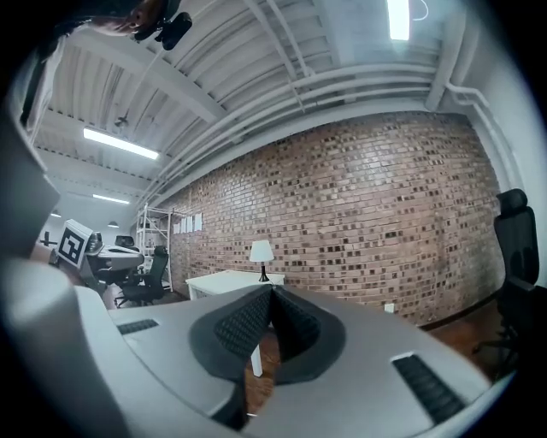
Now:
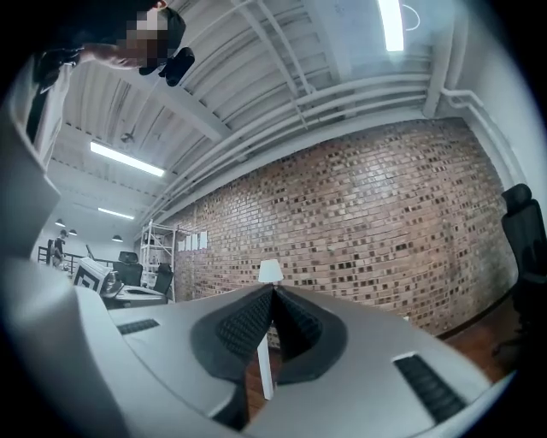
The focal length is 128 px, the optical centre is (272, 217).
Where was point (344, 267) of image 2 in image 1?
[333, 250]
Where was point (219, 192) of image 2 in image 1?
[213, 175]
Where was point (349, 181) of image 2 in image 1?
[344, 167]
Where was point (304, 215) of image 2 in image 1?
[297, 198]
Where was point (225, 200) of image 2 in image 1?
[219, 182]
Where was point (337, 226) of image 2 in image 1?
[328, 210]
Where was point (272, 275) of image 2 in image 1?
[263, 256]
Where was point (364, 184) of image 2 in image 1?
[358, 170]
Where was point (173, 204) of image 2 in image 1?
[168, 187]
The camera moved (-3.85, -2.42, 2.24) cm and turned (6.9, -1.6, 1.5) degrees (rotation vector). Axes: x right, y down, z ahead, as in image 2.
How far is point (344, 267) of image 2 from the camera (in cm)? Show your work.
Same point in image 1: (333, 250)
Lens distortion: too large to triangulate
Depth ≈ 97.6 cm
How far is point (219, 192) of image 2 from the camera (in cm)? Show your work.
Same point in image 1: (213, 175)
Lens distortion: small
With the camera's turn undone = (213, 175) rotated by (-6.9, 1.6, -1.5) degrees = (218, 193)
Parallax in x = 218 − 219 = -1 px, too small to triangulate
Depth ≈ 199.9 cm
